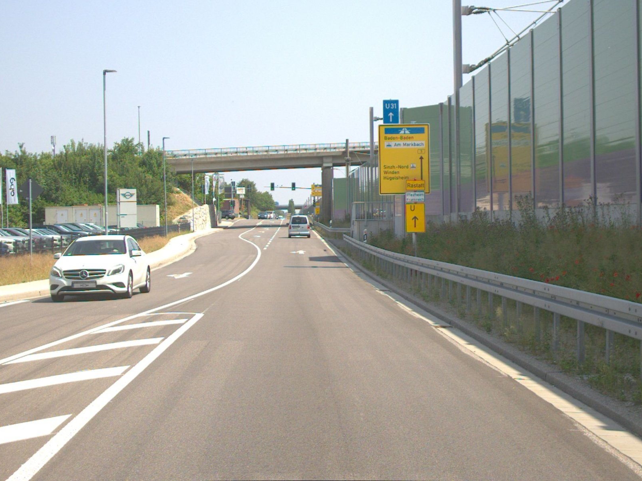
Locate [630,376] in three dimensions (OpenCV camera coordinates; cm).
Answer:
(294, 129, 1307)

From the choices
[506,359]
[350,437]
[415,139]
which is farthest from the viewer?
[415,139]

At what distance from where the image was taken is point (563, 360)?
14.6 metres

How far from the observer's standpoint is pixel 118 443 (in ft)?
30.3

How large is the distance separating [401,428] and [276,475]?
6.72 ft

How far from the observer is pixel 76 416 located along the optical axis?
10.6m

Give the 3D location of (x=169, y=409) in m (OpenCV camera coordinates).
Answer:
(-1.21, 1.35, 11.00)

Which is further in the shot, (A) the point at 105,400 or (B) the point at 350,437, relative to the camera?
(A) the point at 105,400

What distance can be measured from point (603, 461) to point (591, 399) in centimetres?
307

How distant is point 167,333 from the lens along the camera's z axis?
19417mm

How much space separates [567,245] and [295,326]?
673 centimetres

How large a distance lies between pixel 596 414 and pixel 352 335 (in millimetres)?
8148

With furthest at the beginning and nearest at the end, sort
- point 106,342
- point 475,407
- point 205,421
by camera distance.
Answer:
point 106,342 > point 475,407 > point 205,421

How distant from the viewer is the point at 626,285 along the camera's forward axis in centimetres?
1798

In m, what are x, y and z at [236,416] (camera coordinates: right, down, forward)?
(-0.66, 1.35, 10.63)

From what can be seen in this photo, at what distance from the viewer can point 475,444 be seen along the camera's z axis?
9431 mm

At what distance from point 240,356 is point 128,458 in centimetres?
693

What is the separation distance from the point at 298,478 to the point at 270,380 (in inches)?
204

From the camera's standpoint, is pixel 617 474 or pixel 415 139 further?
pixel 415 139

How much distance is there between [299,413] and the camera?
10.8m

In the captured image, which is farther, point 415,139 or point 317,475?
point 415,139

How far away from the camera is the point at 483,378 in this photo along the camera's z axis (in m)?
13.6

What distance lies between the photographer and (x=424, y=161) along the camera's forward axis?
167ft
